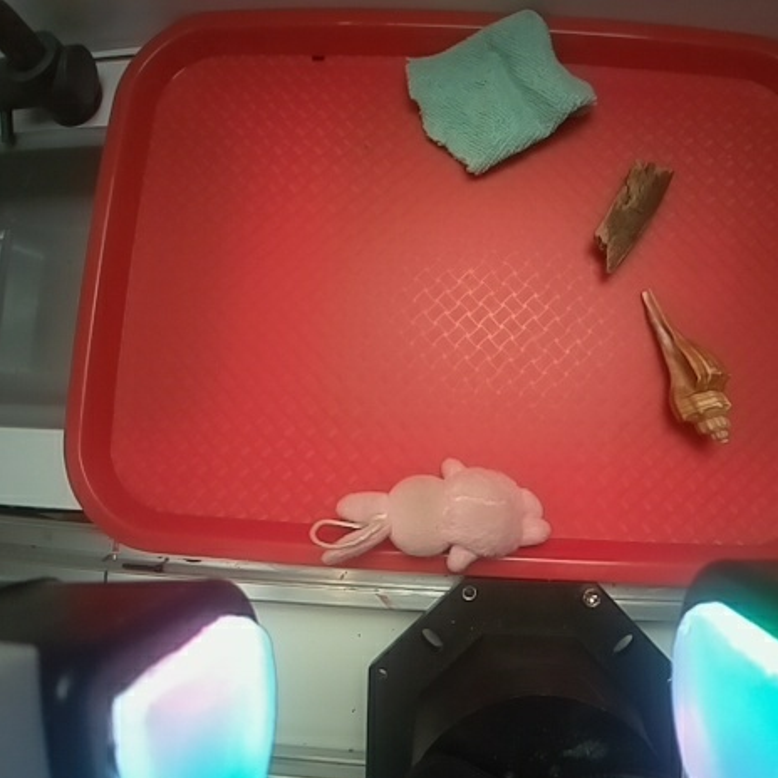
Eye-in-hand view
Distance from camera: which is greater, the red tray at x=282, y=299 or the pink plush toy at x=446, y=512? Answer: the red tray
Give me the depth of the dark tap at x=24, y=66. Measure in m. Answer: 0.293 m
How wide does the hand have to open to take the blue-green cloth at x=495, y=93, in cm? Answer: 8.1 cm
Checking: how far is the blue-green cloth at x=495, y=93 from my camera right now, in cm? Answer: 29.5 cm
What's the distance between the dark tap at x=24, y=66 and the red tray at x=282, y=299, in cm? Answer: 21.6 cm
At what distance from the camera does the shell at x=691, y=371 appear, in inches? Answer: 10.6 in
